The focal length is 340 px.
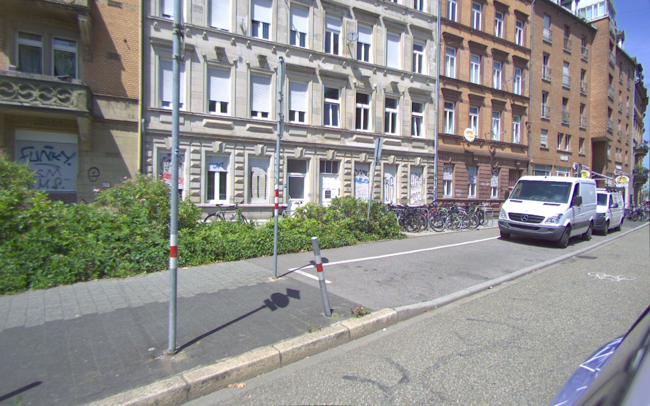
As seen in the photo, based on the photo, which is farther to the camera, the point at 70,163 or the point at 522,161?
the point at 522,161

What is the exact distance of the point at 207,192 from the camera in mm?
15106

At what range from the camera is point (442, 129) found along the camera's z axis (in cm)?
1989

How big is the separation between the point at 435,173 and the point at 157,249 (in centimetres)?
1669

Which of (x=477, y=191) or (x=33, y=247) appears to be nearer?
(x=33, y=247)

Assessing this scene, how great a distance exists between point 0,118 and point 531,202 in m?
17.8

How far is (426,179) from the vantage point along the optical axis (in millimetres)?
19454

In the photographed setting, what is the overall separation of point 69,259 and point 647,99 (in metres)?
65.0

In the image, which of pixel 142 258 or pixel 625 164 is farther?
pixel 625 164

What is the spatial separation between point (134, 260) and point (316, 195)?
11.1m

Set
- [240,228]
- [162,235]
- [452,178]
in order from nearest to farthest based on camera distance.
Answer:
[162,235] → [240,228] → [452,178]

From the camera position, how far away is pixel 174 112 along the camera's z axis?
2967 millimetres

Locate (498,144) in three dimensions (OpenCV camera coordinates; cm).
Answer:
(1175, -345, 2222)

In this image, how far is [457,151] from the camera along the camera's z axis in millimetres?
20501

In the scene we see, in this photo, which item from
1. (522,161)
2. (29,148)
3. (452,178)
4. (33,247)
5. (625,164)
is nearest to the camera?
(33,247)

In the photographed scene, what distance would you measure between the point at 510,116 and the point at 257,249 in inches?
862

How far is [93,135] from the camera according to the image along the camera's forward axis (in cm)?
1255

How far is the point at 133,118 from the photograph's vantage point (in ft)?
42.9

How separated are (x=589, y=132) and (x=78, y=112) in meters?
35.3

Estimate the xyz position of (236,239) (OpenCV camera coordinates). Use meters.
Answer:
(-1.91, 0.86, 7.59)

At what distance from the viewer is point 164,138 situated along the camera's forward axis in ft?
44.7

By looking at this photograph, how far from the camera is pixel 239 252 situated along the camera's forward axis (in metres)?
7.10

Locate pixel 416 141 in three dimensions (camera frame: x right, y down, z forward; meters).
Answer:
(5.44, -3.12, 19.07)
